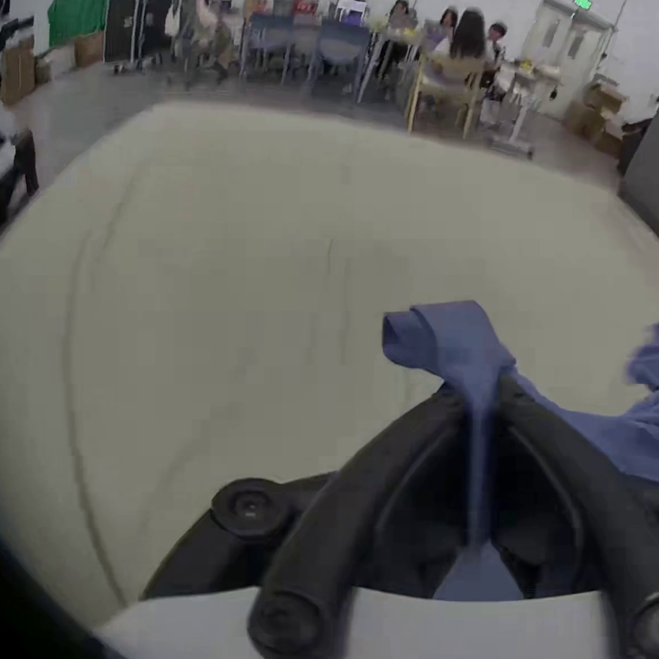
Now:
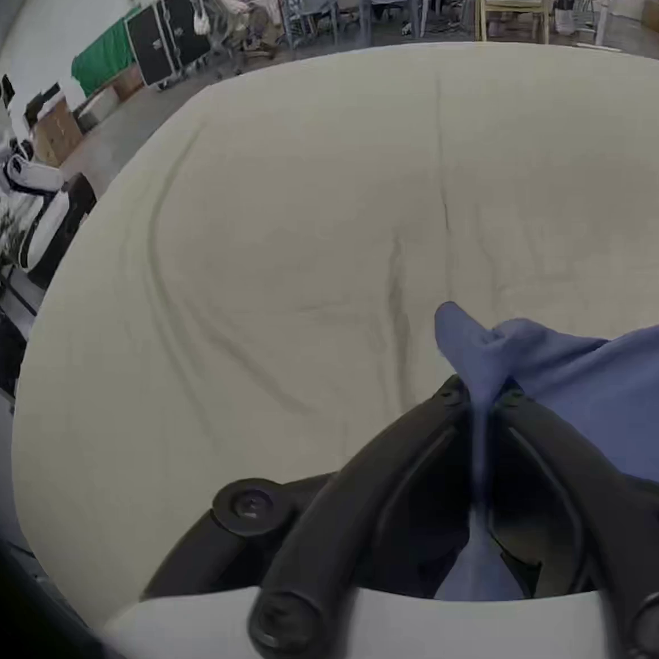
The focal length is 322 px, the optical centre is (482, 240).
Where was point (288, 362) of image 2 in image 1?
[215, 334]
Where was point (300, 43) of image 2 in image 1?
[250, 74]
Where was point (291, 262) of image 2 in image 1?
[224, 273]
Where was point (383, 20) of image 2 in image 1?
[329, 74]
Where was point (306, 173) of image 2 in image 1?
[241, 215]
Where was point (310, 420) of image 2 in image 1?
[224, 369]
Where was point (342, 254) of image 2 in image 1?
[258, 276]
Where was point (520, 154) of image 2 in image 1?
[390, 232]
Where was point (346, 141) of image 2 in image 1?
[273, 197]
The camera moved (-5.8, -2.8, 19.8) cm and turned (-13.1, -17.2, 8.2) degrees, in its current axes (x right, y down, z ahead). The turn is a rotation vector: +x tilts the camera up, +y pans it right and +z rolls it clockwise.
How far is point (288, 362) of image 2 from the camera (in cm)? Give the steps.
In image 1: (215, 334)
Lens distortion: too large to triangulate
Depth by eye ≈ 23.7 cm
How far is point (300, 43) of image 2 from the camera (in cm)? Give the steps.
In image 1: (250, 74)
Lens distortion: too large to triangulate
Depth by eye ≈ 287.9 cm
